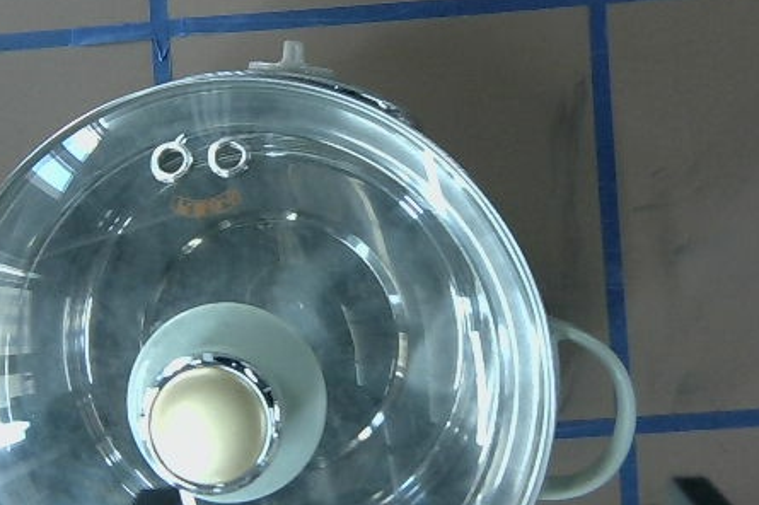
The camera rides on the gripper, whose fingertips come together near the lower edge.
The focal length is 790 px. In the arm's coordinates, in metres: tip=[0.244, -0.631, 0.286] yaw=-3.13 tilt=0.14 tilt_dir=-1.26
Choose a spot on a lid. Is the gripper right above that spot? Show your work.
Lid: at (190, 325)
Going straight down, the gripper lands at: (405, 344)
Gap right in the picture ≈ -0.075 m
Gap up in the picture ≈ 0.024 m
Picture right, in the arm's axes = (cos(yaw), sin(yaw)) = (cos(-3.13), sin(-3.13)) = (-1.000, -0.012)
Picture up, in the arm's axes = (-sin(yaw), cos(yaw)) = (0.012, -1.000)
Move = gap right · picture right + gap up · picture up = -0.075 · (-1.000, -0.012) + 0.024 · (0.012, -1.000) = (0.075, -0.023) m
New position = tip + move = (0.244, -0.631) + (0.075, -0.023) = (0.319, -0.654) m
Distance to move = √(0.075² + (-0.023)²) = 0.078 m
Lined up (within 0.02 m)? 0.078 ≥ 0.02, so no
